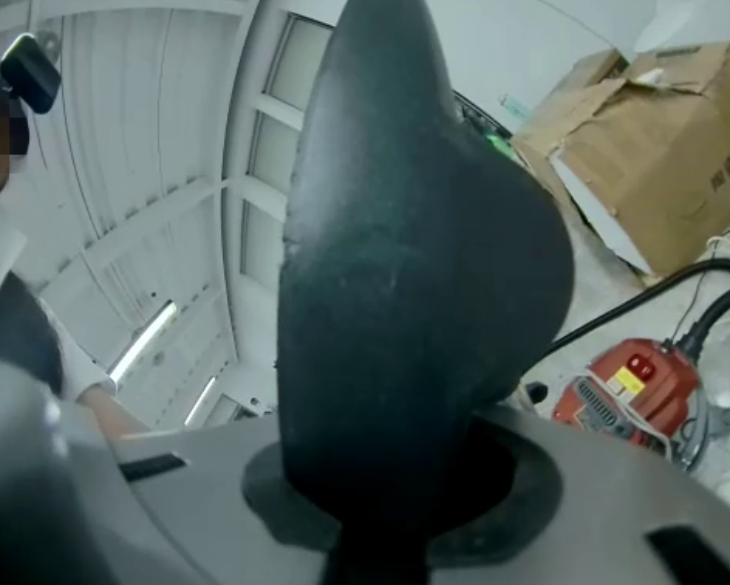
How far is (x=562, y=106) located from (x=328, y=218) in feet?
3.01

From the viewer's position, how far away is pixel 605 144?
31.7 cm

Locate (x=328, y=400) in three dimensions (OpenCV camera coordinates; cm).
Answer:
(-1.0, 2.9, 6.1)

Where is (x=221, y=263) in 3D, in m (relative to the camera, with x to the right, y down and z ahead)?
(-2.052, -0.378, 3.161)

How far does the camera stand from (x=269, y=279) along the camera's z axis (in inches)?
136.40

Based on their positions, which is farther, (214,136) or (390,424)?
(214,136)

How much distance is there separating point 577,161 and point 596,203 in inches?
5.28

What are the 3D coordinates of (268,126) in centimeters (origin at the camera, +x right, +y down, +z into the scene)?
(-97.7, -154.0, 188.7)

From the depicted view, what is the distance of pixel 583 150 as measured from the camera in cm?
35.8

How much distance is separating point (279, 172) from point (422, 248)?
264.4 centimetres

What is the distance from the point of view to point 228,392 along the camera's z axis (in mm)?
4370

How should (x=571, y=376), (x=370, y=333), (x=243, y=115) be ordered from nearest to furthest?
(x=370, y=333), (x=571, y=376), (x=243, y=115)

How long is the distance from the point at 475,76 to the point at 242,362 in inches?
223.58

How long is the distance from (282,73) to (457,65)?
1486mm

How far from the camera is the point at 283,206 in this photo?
2.33 m

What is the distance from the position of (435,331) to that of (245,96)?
101.99 inches

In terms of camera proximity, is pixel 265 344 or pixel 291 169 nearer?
pixel 291 169

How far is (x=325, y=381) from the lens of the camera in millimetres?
61

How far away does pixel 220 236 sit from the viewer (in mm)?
2781

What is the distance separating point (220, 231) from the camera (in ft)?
8.96

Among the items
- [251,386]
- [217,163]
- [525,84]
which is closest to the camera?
[525,84]

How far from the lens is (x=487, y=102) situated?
107.1 cm

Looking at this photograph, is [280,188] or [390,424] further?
[280,188]
